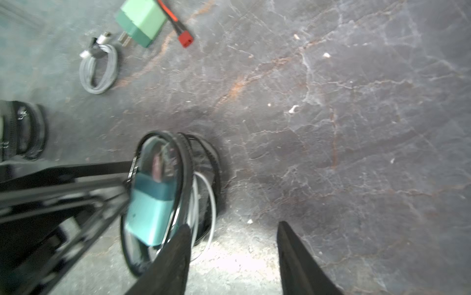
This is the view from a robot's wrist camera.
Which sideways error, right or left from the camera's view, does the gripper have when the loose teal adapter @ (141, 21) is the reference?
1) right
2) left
1
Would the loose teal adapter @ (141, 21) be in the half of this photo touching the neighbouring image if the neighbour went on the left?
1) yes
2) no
1
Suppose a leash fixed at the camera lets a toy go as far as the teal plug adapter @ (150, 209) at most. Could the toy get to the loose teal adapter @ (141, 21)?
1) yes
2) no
2
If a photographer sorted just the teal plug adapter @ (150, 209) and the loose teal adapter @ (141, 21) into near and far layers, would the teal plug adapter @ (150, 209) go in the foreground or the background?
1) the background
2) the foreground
2
